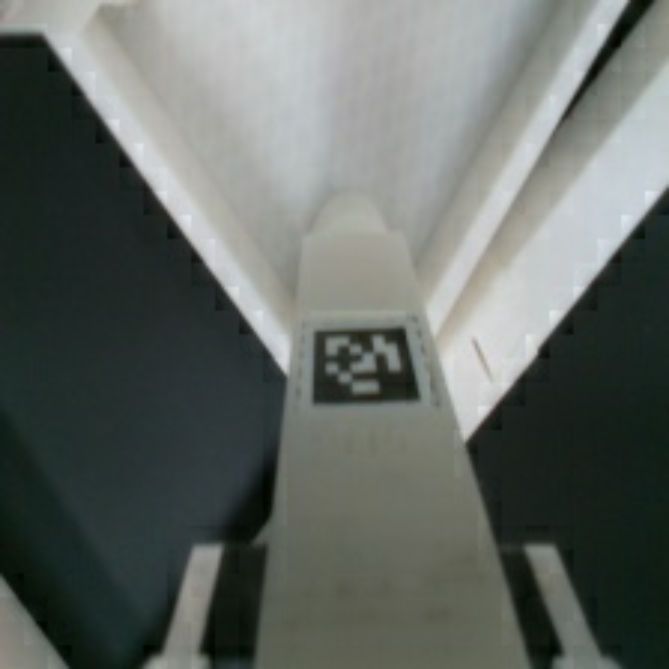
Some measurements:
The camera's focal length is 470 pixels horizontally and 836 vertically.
Out of the surface at <13, 291> and the surface at <613, 518>, the one further from the camera is the surface at <613, 518>.
From the viewpoint of this photo, the surface at <338, 138> is seventeen centimetres away.
The nearer to the camera, of the surface at <4, 580> and the surface at <7, 135>, is the surface at <7, 135>.
distance from the surface at <264, 356> to the surface at <4, 580> is roughly twelve centimetres
The surface at <377, 126> sits seventeen centimetres from the camera.
The camera sees the surface at <264, 356> at a depth of nineteen centimetres.
The direct distance between the surface at <13, 291> and the surface at <613, 518> works out to twenty-five centimetres.
